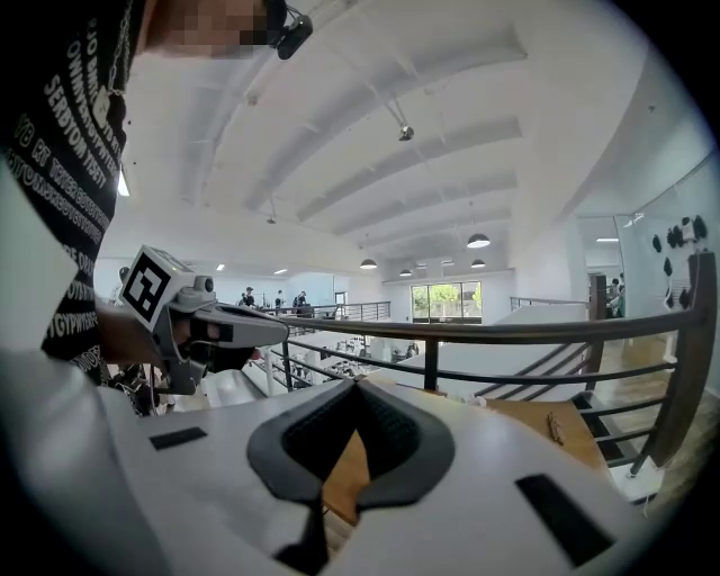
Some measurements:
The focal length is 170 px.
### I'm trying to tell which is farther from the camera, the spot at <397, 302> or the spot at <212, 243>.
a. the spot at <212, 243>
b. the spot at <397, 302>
b

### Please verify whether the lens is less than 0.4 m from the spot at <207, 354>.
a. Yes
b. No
a

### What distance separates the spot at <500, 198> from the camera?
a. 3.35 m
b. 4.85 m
a

